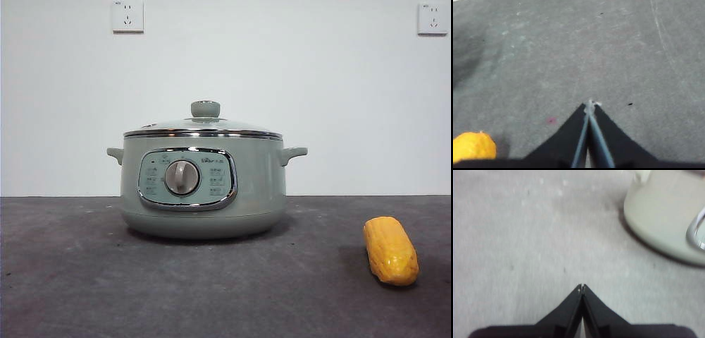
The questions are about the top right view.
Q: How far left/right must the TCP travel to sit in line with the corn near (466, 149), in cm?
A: Left 10.7 cm.
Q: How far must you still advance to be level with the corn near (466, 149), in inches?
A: Approx. 2.7 in.
